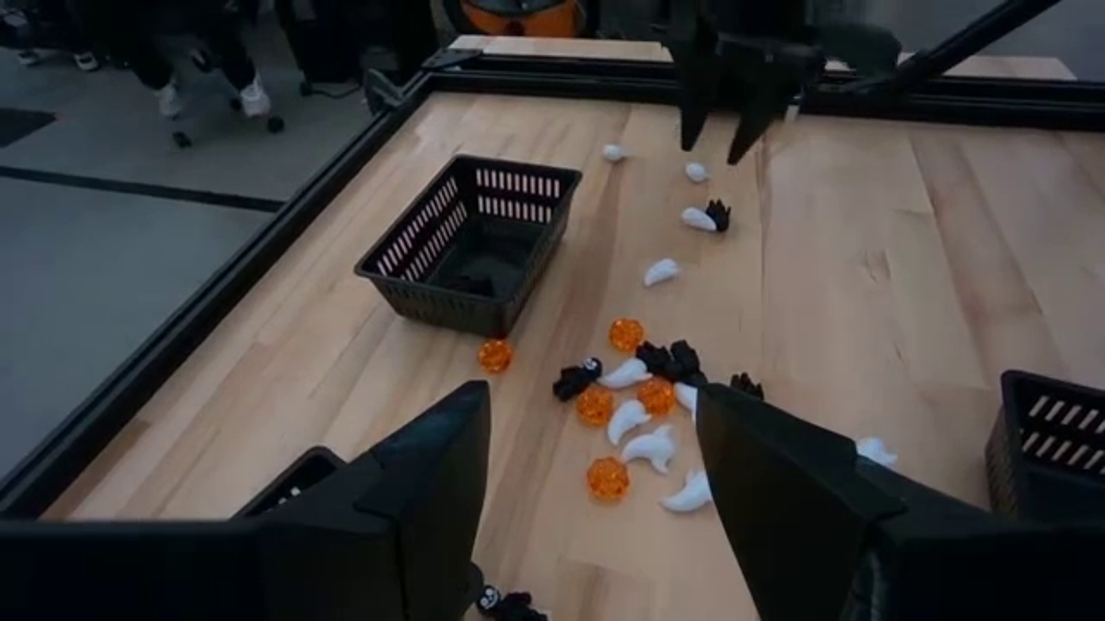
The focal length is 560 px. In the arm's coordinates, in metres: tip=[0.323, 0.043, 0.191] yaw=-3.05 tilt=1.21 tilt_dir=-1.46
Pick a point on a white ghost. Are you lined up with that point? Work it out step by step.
White ghost: pixel (653, 447)
Going straight down, the gripper lands: below the image
Gap right in the image ~ 0.035 m
Gap up in the image ~ 0.120 m
Image right, in the arm's axes = (cos(yaw), sin(yaw)) = (cos(-3.05), sin(-3.05)) = (-0.996, -0.091)
Image up, in the arm's axes = (-sin(yaw), cos(yaw)) = (0.091, -0.996)
Move = gap right * image right + gap up * image up = 0.035 * (-0.996, -0.091) + 0.120 * (0.091, -0.996) = (-0.024, -0.123) m
New position = tip + move = (0.323, 0.043) + (-0.024, -0.123) = (0.299, -0.080) m
Distance to move = sqrt((-0.024)**2 + (-0.123)**2) = 0.125 m
Lined up (within 0.02 m)? 0.125 >= 0.02, so no
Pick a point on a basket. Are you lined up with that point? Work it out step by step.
Basket: pixel (454, 264)
Going straight down, the gripper lands: below the image
Gap right in the image ~ -0.101 m
Gap up in the image ~ 0.298 m
Image right, in the arm's axes = (cos(yaw), sin(yaw)) = (cos(-3.05), sin(-3.05)) = (-0.996, -0.091)
Image up, in the arm's axes = (-sin(yaw), cos(yaw)) = (0.091, -0.996)
Move = gap right * image right + gap up * image up = -0.101 * (-0.996, -0.091) + 0.298 * (0.091, -0.996) = (0.128, -0.288) m
New position = tip + move = (0.323, 0.043) + (0.128, -0.288) = (0.451, -0.245) m
Distance to move = sqrt(0.128**2 + (-0.288)**2) = 0.315 m
Lined up (within 0.02 m)? 0.315 >= 0.02, so no
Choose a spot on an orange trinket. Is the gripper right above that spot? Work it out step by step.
Orange trinket: pixel (608, 475)
Going straight down, the gripper lands: below the image
Gap right in the image ~ 0.009 m
Gap up in the image ~ 0.105 m
Image right, in the arm's axes = (cos(yaw), sin(yaw)) = (cos(-3.05), sin(-3.05)) = (-0.996, -0.091)
Image up, in the arm's axes = (-sin(yaw), cos(yaw)) = (0.091, -0.996)
Move = gap right * image right + gap up * image up = 0.009 * (-0.996, -0.091) + 0.105 * (0.091, -0.996) = (0.001, -0.105) m
New position = tip + move = (0.323, 0.043) + (0.001, -0.105) = (0.324, -0.062) m
Distance to move = sqrt(0.001**2 + (-0.105)**2) = 0.105 m
Lined up (within 0.02 m)? 0.105 >= 0.02, so no
